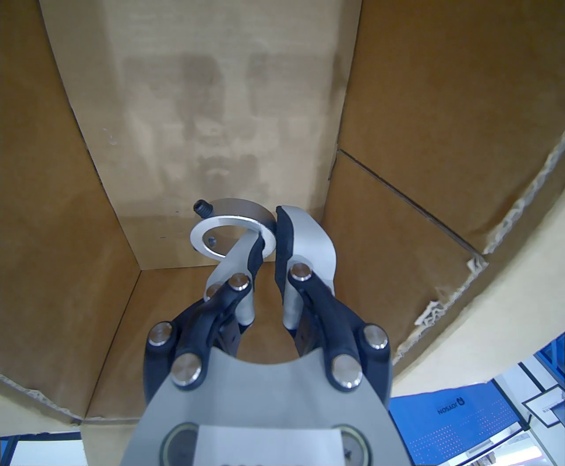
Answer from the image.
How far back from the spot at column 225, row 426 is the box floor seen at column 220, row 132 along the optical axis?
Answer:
Approx. 128 mm.
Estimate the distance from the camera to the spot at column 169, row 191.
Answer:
Approx. 201 mm.
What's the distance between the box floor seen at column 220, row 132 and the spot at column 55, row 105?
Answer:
Approx. 115 mm.
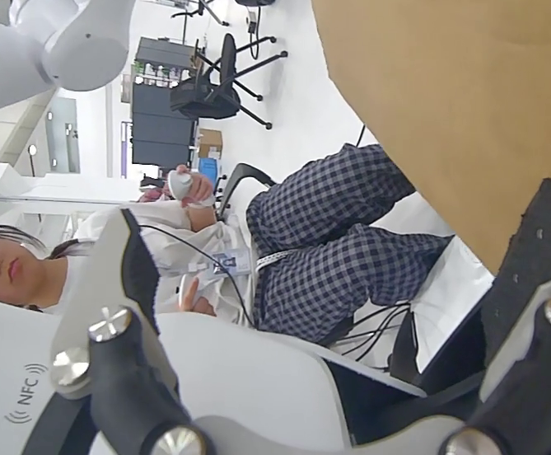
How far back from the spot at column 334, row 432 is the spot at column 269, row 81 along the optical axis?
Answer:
Approx. 2837 mm.
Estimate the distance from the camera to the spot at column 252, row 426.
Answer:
Approx. 301 mm.
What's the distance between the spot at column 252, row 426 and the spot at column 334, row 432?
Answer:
Approx. 78 mm.
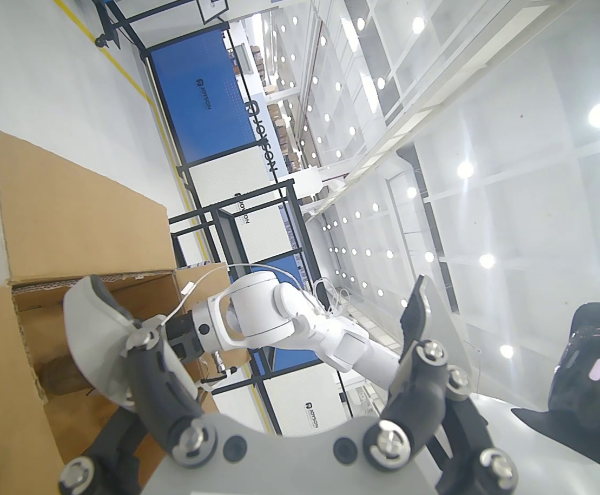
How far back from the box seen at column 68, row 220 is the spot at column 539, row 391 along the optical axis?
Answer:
Approx. 3773 mm.
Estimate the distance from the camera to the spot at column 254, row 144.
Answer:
Approx. 3205 mm.
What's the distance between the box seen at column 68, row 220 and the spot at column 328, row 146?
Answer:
Approx. 7083 mm.
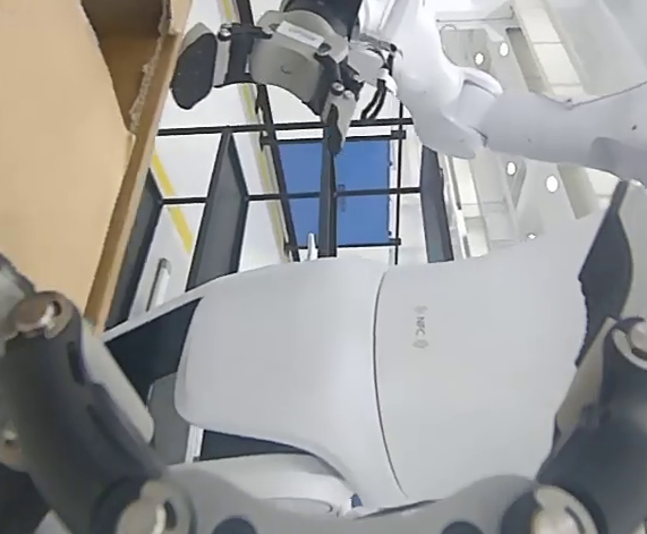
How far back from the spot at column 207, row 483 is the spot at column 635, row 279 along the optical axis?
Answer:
Approx. 24 mm.
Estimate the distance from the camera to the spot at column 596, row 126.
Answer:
Approx. 570 mm.
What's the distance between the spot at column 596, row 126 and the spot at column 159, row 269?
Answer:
Approx. 1772 mm.
